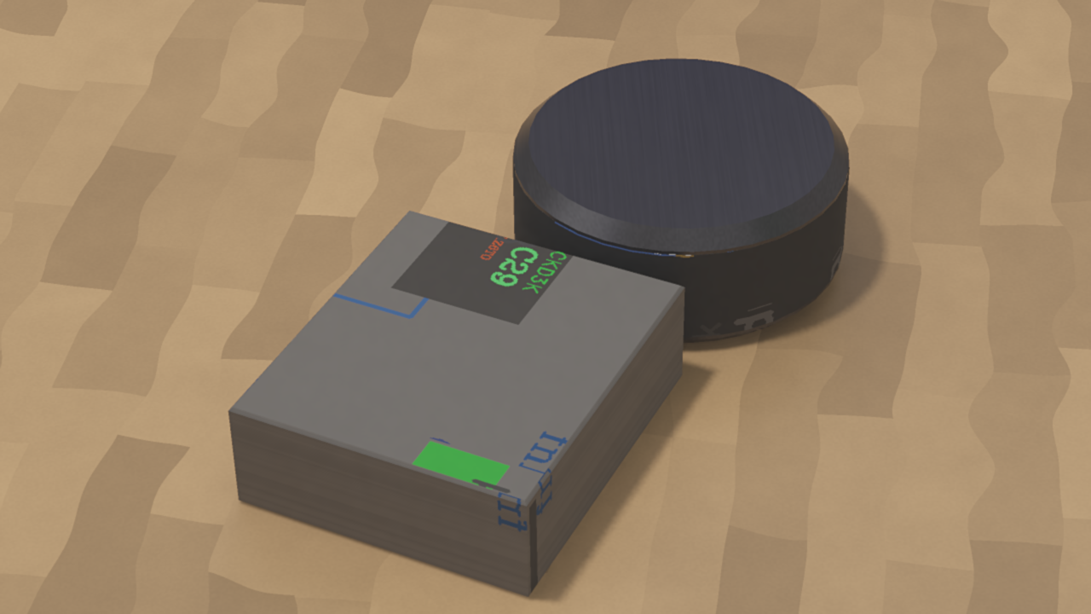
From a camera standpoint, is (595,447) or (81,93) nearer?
(595,447)

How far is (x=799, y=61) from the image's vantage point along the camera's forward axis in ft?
2.34

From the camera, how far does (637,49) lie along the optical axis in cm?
71.9

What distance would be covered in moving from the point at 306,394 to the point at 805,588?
11.9 cm

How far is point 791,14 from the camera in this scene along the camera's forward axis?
2.408 feet

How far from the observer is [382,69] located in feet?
2.34

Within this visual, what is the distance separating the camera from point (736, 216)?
59.2 centimetres

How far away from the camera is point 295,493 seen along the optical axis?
554 mm

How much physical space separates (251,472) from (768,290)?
5.34 inches

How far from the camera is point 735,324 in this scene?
0.60 m

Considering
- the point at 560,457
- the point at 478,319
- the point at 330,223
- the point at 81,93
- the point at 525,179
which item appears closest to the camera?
the point at 560,457

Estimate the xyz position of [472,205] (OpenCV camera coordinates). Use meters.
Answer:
(-0.020, -0.027, 0.657)

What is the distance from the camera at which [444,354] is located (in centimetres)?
56.2

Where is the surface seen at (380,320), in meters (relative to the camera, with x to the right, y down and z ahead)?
(-0.038, 0.003, 0.572)

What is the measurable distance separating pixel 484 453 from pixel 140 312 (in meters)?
0.13

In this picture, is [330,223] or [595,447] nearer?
[595,447]
